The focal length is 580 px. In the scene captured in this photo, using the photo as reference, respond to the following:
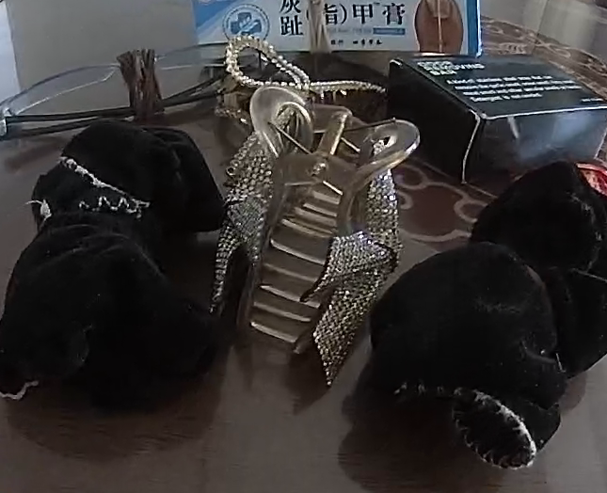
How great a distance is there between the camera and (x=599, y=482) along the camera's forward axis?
0.460 feet

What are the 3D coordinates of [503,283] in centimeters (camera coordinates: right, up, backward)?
(4.9, -0.8, -13.7)

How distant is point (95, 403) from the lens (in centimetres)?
13.8

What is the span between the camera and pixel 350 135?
161mm

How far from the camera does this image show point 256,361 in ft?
0.517

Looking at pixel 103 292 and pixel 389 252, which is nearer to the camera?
pixel 103 292

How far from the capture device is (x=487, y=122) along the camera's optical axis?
8.58 inches

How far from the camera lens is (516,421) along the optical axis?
116 millimetres

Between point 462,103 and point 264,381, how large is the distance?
0.139 meters

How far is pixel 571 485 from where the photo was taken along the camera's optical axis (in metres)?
0.139

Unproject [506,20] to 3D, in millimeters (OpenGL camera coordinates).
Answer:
(168, 188, -429)

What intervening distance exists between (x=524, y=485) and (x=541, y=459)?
1.1cm

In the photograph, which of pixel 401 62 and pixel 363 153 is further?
pixel 401 62

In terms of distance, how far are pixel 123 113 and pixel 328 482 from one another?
0.183m

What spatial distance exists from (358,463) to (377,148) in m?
0.083

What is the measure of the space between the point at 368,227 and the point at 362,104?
0.098 meters

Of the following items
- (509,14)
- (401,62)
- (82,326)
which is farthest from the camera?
(509,14)

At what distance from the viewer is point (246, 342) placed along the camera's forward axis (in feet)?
0.532

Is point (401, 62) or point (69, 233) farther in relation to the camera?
point (401, 62)

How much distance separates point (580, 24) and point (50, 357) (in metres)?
0.534

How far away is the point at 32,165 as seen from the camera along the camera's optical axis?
218 millimetres

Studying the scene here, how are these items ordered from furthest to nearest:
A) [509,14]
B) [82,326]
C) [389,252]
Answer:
[509,14]
[389,252]
[82,326]

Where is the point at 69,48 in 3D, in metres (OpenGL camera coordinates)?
(-0.133, 0.122, -0.311)
